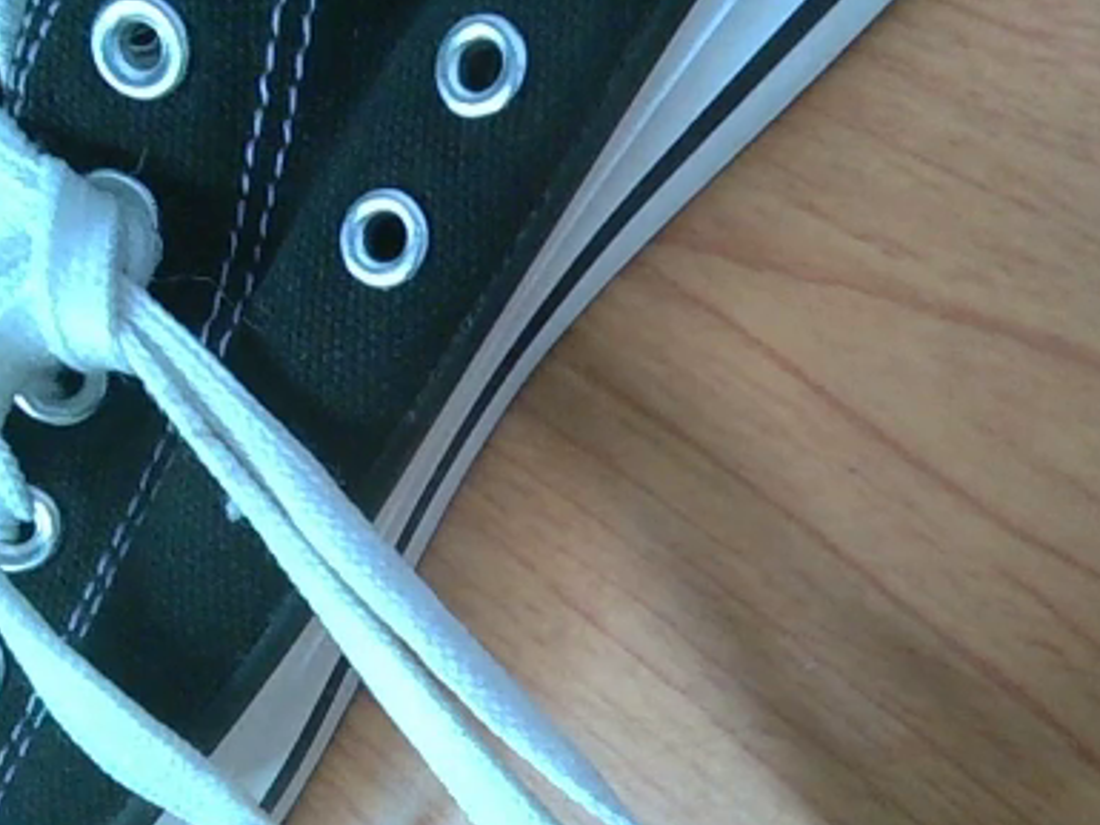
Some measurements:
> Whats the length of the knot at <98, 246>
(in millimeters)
19 mm
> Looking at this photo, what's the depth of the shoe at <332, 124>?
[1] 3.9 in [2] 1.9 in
1
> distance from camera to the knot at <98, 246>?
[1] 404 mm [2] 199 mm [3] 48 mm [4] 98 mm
4
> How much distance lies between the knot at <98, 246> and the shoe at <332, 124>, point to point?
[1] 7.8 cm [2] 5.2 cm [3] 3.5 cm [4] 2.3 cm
4
